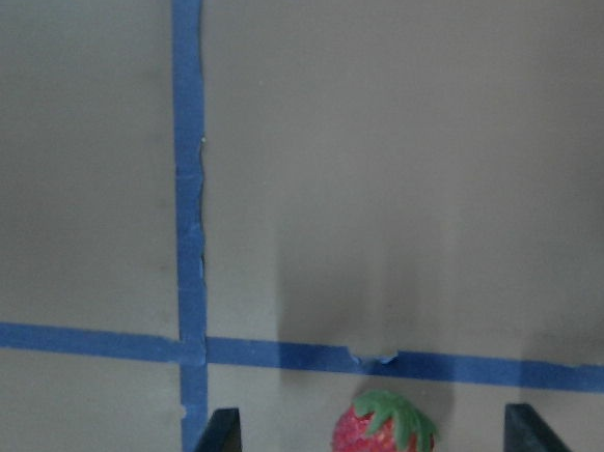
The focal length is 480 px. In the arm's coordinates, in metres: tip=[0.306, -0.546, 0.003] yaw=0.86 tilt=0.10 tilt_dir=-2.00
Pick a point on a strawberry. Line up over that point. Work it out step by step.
Strawberry: pixel (384, 438)
Where the gripper would land: (370, 421)
Gap right in the image ≈ 0.005 m
Gap up in the image ≈ 0.005 m, ignoring height (the point only appears below the landing spot because of the viewpoint)
Image right, in the arm's axes = (cos(yaw), sin(yaw)) = (cos(0.86), sin(0.86)) = (0.652, 0.758)
Image up, in the arm's axes = (-sin(yaw), cos(yaw)) = (-0.758, 0.652)
Move = gap right × image right + gap up × image up = 0.005 × (0.652, 0.758) + 0.005 × (-0.758, 0.652) = (-0.001, 0.007) m
New position = tip + move = (0.306, -0.546) + (-0.001, 0.007) = (0.305, -0.539) m
Distance to move = √((-0.001)² + 0.007²) = 0.007 m
Lined up to begin with (within 0.02 m)? 0.007 < 0.02, so yes
